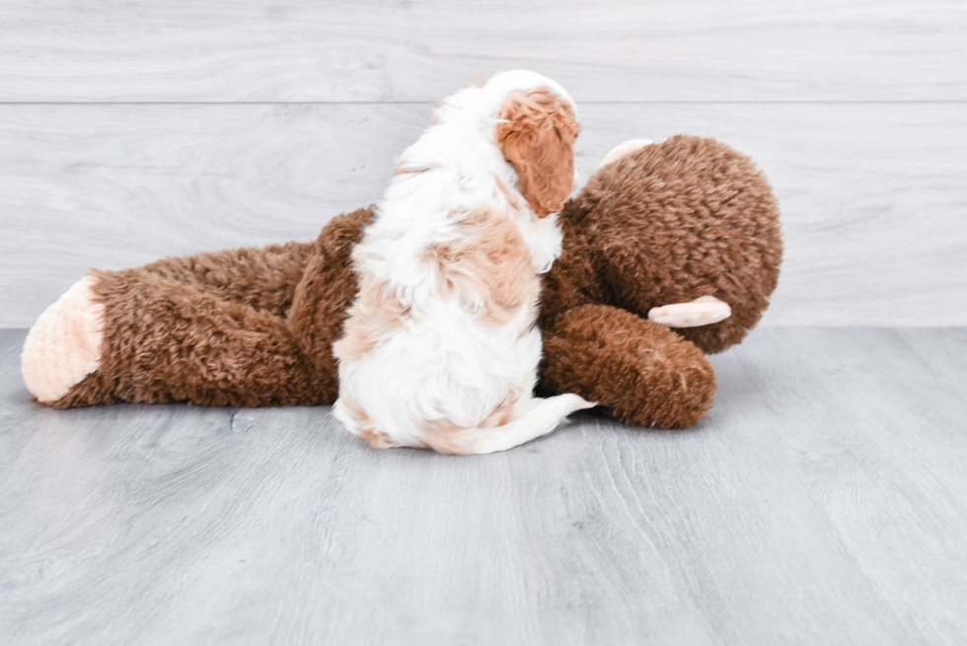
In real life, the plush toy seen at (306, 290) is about 55 centimeters long.
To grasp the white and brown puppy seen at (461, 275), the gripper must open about 12 centimeters.
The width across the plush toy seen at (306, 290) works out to 18 centimeters.
